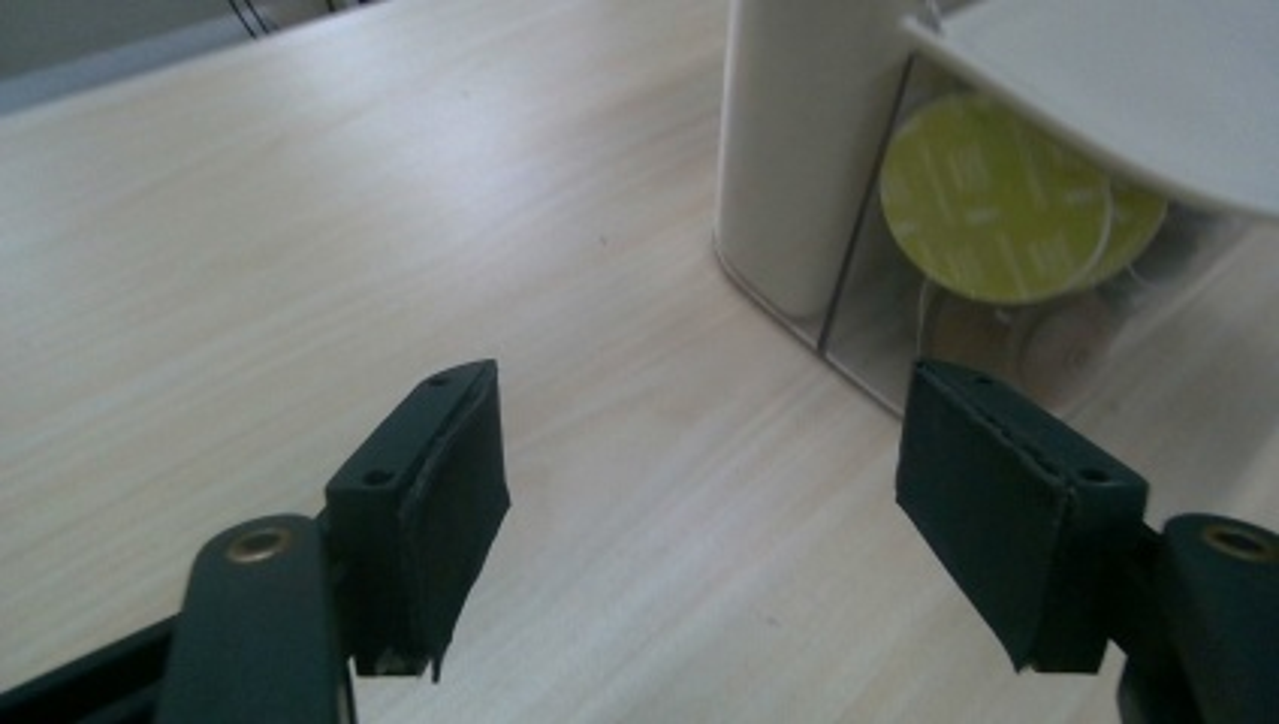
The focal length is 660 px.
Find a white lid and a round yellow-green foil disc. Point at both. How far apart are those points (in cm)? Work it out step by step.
White lid: at (1144, 76), depth ≈ 14.0 cm
Round yellow-green foil disc: at (993, 197), depth ≈ 15.2 cm
Gap across the image ≈ 3.5 cm
Depth gap = 15.2 − 14.0 = 1.2 cm
Total distance = √(gap across the image² + depth gap²) = √(3.5² + 1.2²) = 3.7 cm
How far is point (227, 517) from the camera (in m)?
0.205
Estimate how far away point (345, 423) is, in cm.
22.5
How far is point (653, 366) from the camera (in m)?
0.239
